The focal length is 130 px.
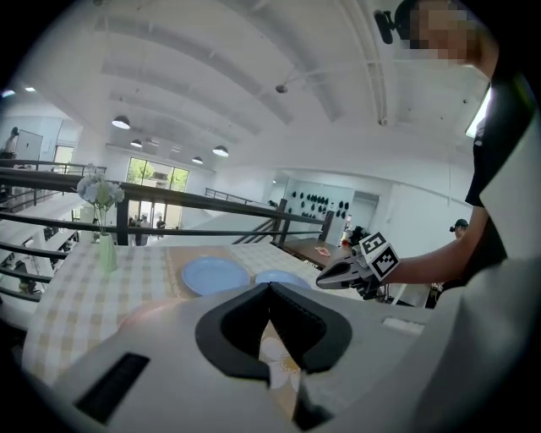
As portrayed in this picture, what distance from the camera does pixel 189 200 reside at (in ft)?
2.13

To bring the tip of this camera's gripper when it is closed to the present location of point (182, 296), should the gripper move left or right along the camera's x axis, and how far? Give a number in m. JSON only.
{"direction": "left", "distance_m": 0.275}

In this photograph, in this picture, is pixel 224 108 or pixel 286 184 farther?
pixel 286 184

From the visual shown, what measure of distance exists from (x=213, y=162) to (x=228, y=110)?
2.78 metres

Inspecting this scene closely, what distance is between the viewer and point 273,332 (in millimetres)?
286

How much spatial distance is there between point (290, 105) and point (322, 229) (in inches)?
125.40

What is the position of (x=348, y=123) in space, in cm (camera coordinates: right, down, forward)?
(200.9, -242.8, 250.0)

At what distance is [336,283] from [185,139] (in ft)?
20.79

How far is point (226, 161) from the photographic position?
5.18 metres

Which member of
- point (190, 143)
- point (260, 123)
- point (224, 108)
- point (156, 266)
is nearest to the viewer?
point (156, 266)

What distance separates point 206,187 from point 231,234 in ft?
17.55

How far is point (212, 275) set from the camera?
1.496 feet

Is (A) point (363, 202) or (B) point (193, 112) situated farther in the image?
(A) point (363, 202)

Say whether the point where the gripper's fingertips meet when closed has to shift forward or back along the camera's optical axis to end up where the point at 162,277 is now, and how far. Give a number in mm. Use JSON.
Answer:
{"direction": "forward", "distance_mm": 233}

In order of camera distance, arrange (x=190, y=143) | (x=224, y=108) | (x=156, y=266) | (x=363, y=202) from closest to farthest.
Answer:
(x=156, y=266)
(x=224, y=108)
(x=363, y=202)
(x=190, y=143)

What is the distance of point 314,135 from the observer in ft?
10.20

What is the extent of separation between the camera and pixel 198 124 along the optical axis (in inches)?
136.97

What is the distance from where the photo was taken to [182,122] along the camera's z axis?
323.6cm

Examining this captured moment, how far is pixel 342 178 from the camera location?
144.81 inches

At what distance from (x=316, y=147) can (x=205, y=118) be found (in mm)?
3573

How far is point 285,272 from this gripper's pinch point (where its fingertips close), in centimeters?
52.9

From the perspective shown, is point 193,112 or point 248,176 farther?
point 248,176

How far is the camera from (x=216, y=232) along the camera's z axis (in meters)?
0.88

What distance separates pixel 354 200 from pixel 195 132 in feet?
20.94

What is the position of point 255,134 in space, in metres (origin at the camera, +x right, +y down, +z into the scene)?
(-0.499, -3.061, 4.083)

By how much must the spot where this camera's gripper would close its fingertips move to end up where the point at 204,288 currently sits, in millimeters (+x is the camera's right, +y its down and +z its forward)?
(-225, 181, 262)

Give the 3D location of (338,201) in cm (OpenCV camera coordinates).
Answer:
(246.0, -62.6, 422.7)
